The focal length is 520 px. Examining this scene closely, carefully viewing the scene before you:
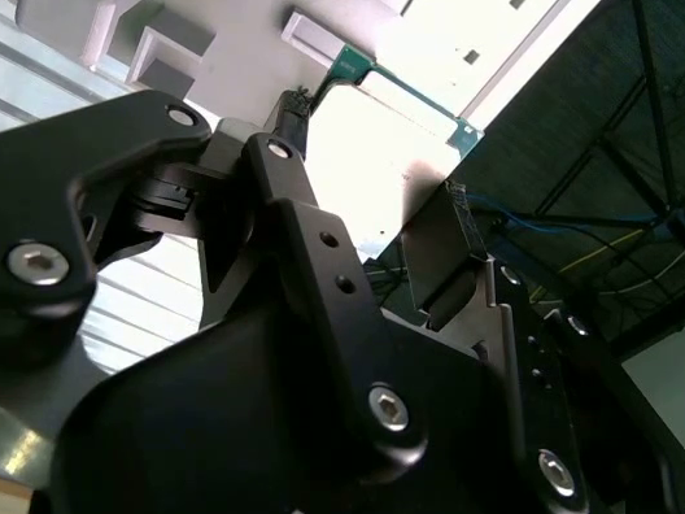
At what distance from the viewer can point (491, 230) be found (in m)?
1.41

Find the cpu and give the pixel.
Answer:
(402, 146)

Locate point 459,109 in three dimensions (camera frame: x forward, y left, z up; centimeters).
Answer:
(34.8, -7.9, 9.9)

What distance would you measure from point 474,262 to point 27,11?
0.557 ft

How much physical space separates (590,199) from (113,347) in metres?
1.25

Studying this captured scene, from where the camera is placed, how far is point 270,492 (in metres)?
0.06

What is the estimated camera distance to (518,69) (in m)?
0.33

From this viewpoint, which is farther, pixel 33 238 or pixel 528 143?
pixel 528 143

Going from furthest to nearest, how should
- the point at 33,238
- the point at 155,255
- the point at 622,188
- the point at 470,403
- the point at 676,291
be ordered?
the point at 676,291 > the point at 622,188 > the point at 155,255 > the point at 470,403 > the point at 33,238

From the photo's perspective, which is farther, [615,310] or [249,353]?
[615,310]

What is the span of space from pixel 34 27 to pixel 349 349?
0.18m

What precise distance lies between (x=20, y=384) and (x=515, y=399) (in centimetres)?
7.3

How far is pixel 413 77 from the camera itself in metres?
0.34

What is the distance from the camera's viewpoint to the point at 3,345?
0.06 m

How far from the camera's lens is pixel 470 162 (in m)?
1.31

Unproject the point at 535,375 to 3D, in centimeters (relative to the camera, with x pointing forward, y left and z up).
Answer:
(9.3, -3.5, -2.1)

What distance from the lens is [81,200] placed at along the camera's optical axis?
7.6cm

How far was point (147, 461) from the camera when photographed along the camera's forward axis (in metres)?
0.06
